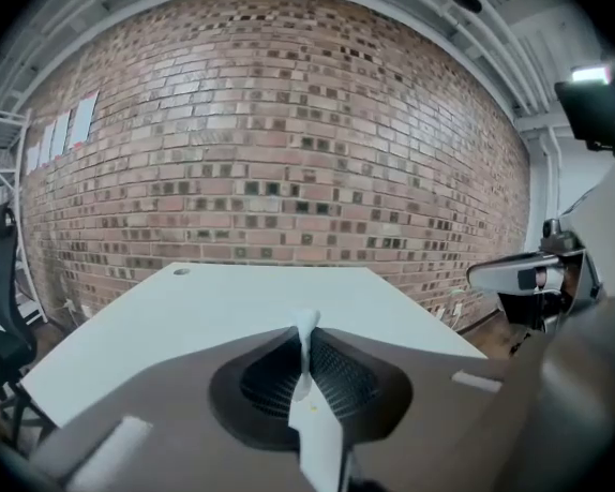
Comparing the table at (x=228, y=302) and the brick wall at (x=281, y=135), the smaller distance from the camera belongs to the table.
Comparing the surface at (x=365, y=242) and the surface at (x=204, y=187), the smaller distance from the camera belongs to the surface at (x=204, y=187).
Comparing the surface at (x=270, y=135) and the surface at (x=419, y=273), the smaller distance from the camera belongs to the surface at (x=270, y=135).
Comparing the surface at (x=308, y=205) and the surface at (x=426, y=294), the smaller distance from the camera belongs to the surface at (x=308, y=205).
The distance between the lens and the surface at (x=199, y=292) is 36.6 cm.
